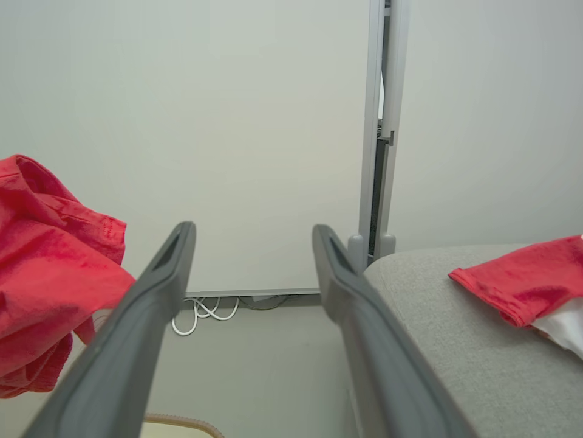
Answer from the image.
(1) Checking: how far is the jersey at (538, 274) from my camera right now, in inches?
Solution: I'd say 13 inches.
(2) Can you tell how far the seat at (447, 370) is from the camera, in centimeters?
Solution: 30 centimeters from the camera.
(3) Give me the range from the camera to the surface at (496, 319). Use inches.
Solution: Roughly 13 inches from the viewpoint.
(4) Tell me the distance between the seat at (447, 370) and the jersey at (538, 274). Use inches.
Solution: roughly 5 inches
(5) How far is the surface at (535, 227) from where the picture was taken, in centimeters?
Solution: That's 82 centimeters.
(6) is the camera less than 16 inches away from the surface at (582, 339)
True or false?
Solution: true
